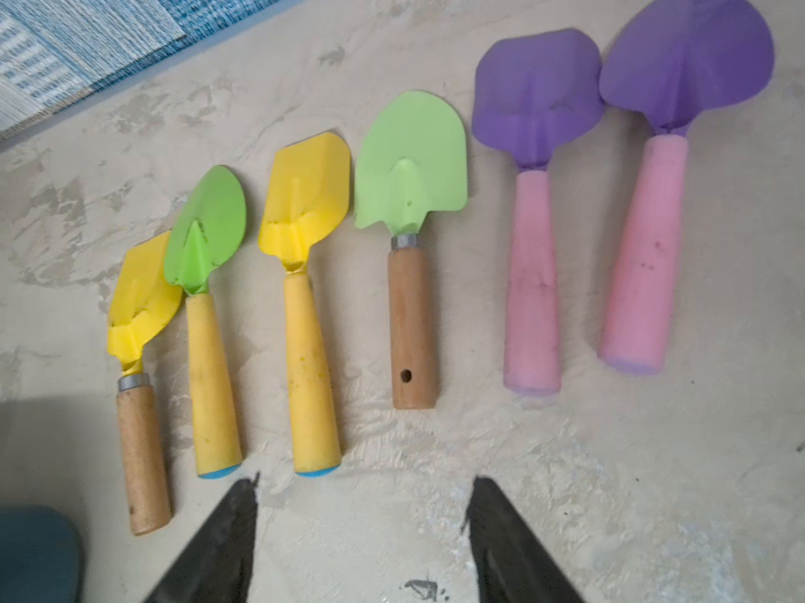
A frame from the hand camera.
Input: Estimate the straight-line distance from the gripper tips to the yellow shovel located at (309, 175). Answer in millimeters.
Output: 210
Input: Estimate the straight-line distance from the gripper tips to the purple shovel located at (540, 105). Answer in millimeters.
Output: 205
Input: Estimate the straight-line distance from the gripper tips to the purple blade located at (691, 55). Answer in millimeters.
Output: 241
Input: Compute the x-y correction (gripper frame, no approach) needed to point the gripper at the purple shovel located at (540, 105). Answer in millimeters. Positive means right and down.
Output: [91, -60]
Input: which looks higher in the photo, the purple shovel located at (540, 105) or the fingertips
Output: the purple shovel located at (540, 105)
